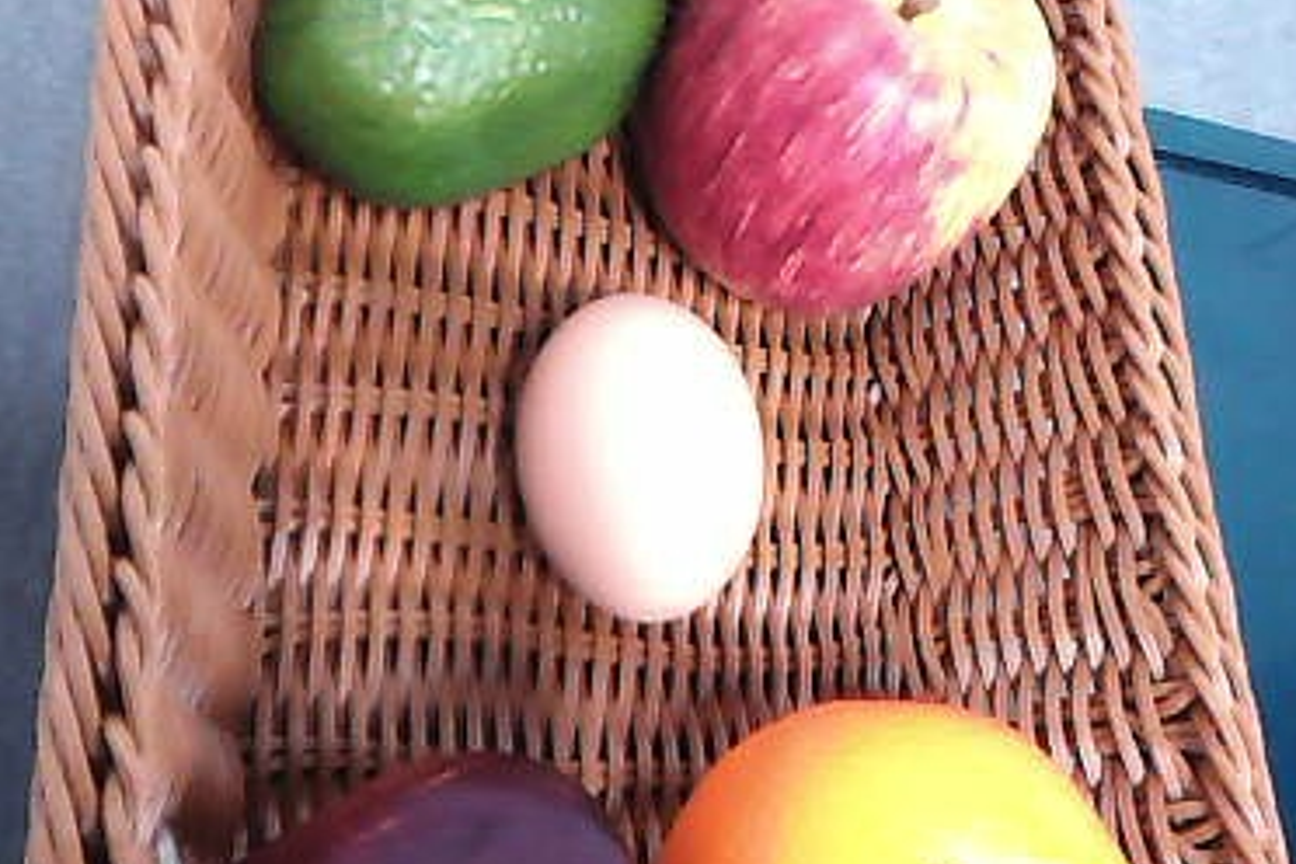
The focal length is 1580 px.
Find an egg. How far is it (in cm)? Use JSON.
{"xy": [639, 412], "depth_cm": 26.8}
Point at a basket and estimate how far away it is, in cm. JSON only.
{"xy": [304, 600], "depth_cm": 27.4}
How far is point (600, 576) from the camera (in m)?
0.267
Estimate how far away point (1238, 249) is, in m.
0.404
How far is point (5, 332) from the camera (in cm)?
28.0
